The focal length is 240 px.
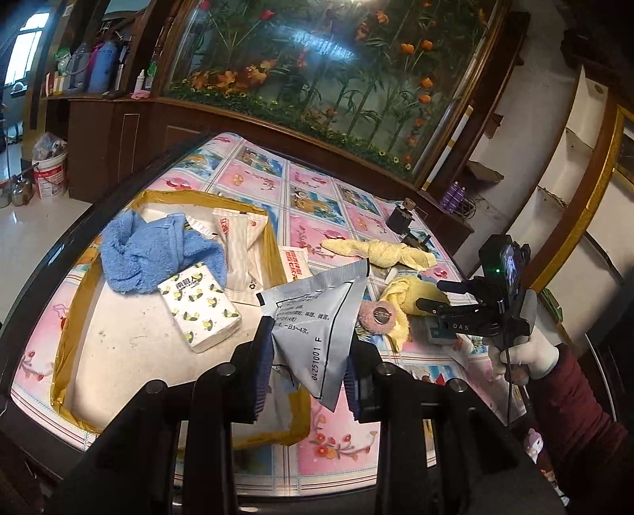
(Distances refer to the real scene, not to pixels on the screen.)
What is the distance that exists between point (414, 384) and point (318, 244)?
1.166ft

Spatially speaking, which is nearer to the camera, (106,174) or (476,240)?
(106,174)

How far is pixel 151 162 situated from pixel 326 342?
1.640 ft

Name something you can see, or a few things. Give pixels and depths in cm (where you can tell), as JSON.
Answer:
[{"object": "lemon-print tissue pack", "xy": [197, 309], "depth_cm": 19.6}, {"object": "blue towel", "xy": [146, 254], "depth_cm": 18.6}, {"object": "tape-edged cardboard tray", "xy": [67, 328]}, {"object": "aquarium cabinet", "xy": [317, 79], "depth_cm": 113.6}, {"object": "silver foil sachet", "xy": [317, 313], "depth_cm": 11.6}]

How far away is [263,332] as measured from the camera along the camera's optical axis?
11.0 centimetres

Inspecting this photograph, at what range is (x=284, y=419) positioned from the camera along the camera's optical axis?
0.175 meters

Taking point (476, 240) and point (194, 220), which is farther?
point (476, 240)

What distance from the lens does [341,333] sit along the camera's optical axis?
10.2cm

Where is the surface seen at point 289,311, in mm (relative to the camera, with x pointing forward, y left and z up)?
(130, 8, -28)

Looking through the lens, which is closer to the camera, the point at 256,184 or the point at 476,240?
the point at 256,184

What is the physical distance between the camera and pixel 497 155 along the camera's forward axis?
4.634 feet

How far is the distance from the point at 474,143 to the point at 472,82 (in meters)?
0.470

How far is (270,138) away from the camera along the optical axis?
1.270 m

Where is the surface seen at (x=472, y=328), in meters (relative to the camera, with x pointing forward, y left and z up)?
(0.234, -0.201, -0.083)

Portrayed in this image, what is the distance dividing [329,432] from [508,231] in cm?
156.6

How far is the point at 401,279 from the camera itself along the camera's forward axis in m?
0.353

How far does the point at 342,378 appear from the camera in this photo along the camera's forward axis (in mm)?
93

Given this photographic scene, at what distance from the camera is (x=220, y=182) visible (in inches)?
17.39
